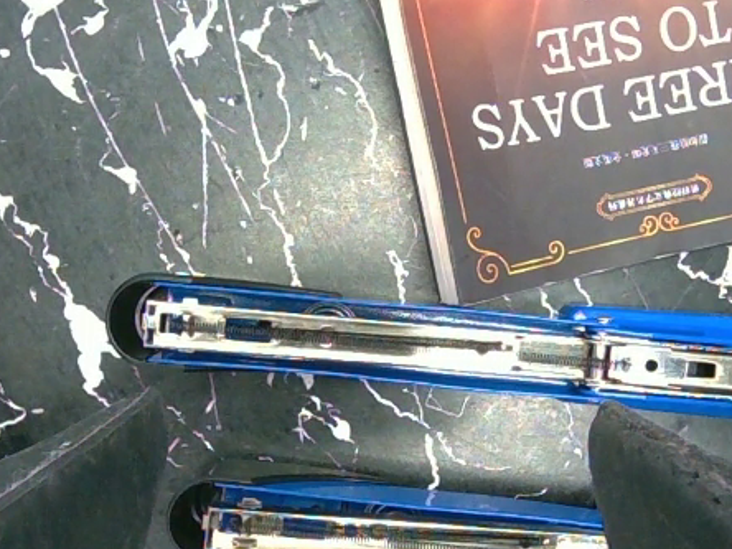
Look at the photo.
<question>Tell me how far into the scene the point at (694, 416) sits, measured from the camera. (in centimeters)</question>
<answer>About 23.4 cm.</answer>
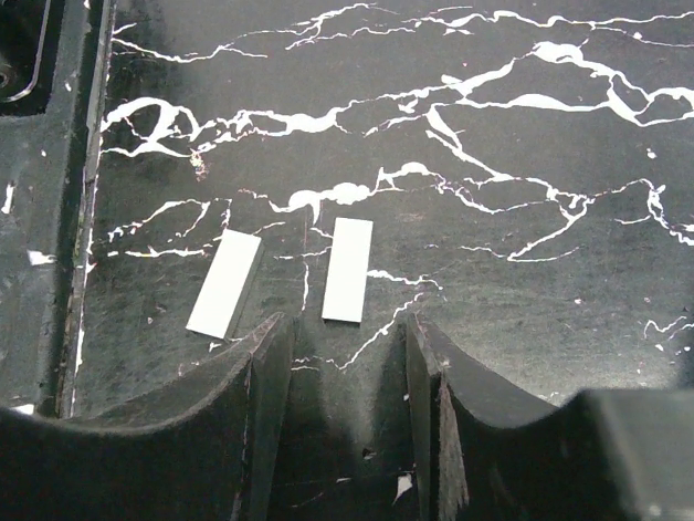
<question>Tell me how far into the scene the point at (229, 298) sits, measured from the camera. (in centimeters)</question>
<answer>About 15.1 cm.</answer>
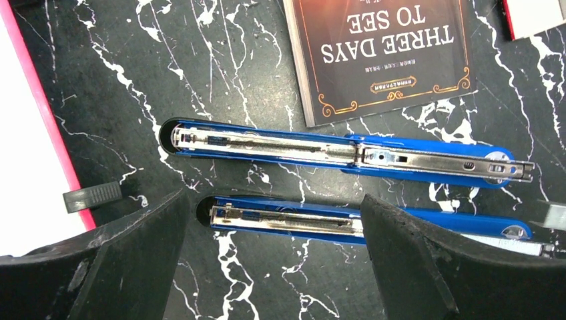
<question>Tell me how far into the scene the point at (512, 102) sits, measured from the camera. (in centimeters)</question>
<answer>About 24.8 cm.</answer>
